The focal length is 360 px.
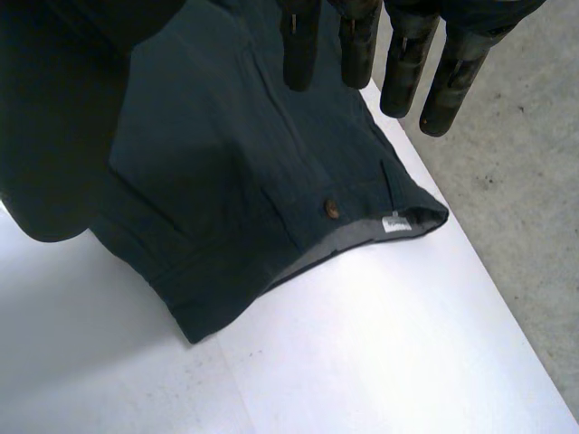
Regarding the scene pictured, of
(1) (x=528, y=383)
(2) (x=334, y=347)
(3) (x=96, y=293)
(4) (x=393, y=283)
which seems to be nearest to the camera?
(3) (x=96, y=293)

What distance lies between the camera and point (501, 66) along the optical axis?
55.5 centimetres

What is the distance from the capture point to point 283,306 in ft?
0.784

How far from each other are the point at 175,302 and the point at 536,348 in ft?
2.037

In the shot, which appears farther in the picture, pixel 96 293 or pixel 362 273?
pixel 362 273

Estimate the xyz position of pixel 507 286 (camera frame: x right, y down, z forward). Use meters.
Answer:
(0.366, 0.120, 0.586)

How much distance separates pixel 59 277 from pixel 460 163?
0.612 metres

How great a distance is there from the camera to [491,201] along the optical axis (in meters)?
0.586

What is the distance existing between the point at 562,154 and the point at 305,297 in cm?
49.9

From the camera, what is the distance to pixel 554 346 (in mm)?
555

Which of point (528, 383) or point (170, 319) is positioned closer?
point (170, 319)

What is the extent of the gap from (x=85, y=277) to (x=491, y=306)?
1.884ft

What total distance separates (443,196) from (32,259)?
2.021 ft

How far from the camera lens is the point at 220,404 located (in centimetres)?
18.1

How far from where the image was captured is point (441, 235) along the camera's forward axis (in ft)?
1.787

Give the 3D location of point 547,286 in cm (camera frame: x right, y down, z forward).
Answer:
(40.8, 11.3, 55.1)

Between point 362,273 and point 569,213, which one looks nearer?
point 362,273

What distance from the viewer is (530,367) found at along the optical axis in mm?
538

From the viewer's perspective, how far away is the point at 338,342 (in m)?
0.258

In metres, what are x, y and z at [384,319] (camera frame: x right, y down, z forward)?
(0.085, 0.092, 0.308)

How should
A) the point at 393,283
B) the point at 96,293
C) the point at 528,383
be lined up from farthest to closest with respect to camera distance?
the point at 528,383, the point at 393,283, the point at 96,293

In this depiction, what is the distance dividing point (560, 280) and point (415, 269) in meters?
0.305

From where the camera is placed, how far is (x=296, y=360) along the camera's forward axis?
22.7cm
